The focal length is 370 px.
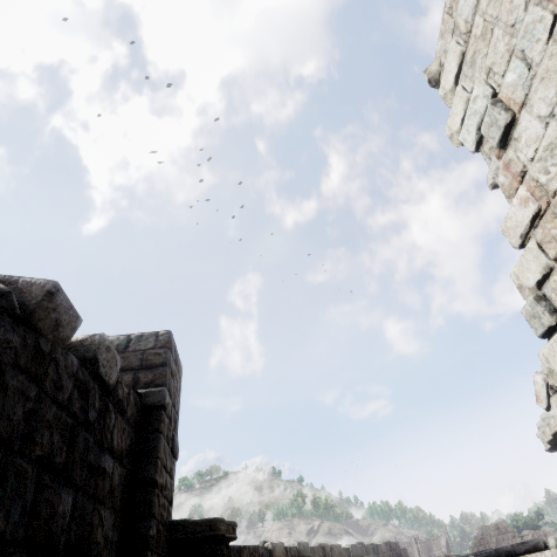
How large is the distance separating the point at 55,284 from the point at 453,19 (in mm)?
5125

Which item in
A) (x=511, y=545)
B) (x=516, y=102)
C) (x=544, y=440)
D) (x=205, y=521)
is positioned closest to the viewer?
(x=516, y=102)

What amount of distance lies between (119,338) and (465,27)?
6.38 metres

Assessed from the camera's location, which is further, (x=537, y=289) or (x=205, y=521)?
(x=205, y=521)

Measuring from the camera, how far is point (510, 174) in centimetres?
377

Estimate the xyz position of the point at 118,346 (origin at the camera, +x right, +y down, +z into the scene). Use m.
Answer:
(-2.50, 1.08, 6.11)

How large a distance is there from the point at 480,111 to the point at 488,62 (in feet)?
1.56

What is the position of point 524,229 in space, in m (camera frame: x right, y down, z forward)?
(2.50, -0.49, 3.63)

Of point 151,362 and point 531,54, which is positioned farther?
point 151,362

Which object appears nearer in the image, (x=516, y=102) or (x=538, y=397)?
(x=516, y=102)

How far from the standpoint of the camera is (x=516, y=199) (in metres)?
3.67

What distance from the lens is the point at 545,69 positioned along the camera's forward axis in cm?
308

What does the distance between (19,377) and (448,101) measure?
5.30m

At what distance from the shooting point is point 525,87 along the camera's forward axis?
11.0ft

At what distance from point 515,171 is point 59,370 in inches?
183

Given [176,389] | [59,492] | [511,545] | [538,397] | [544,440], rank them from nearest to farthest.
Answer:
[59,492] → [538,397] → [511,545] → [544,440] → [176,389]

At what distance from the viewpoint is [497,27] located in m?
3.59

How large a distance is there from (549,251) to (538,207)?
0.42 meters

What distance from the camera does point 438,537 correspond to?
60287 millimetres

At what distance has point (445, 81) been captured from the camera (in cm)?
467

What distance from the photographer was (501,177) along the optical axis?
3.93m

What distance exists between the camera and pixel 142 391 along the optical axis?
5553 mm

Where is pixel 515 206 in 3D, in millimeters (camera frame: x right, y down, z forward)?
(2453, -742, 3705)
